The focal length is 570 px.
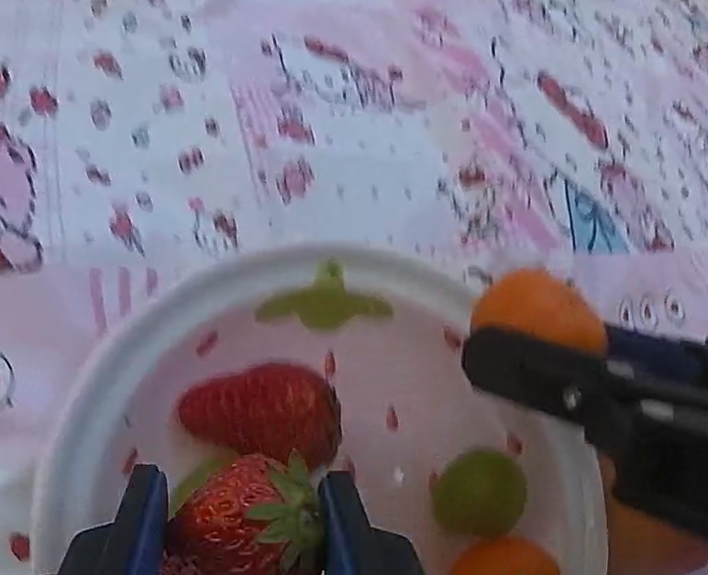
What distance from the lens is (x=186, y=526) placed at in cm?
10.0

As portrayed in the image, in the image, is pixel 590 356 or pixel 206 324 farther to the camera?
pixel 206 324

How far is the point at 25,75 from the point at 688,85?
53.8 centimetres

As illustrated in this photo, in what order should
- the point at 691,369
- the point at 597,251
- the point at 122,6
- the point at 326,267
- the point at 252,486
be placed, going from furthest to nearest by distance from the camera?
1. the point at 597,251
2. the point at 122,6
3. the point at 326,267
4. the point at 691,369
5. the point at 252,486

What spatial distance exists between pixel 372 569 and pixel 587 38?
16.95 inches

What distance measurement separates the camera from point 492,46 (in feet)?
1.023

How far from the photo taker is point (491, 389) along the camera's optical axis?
15.6 cm

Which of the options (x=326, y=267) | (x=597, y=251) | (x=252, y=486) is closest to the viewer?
(x=252, y=486)

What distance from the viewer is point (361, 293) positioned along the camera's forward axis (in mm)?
202

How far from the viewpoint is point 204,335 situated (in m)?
0.172

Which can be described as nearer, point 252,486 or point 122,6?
point 252,486

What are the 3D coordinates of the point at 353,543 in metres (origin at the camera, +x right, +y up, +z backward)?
(0.001, -0.043, -0.090)

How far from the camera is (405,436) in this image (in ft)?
0.665

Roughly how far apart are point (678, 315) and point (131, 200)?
281 mm

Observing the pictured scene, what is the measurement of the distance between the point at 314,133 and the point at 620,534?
20.4 cm

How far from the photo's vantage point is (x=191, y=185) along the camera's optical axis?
0.194m

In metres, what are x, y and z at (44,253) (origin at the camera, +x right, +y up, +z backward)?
(-0.093, 0.012, -0.154)

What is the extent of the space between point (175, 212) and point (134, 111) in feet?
0.163

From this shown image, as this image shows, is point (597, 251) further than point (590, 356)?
Yes

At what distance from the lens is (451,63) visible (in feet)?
0.940

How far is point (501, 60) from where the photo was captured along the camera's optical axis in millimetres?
307

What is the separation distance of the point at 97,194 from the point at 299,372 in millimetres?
91

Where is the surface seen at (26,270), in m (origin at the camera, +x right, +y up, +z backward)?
(-0.098, 0.007, -0.149)
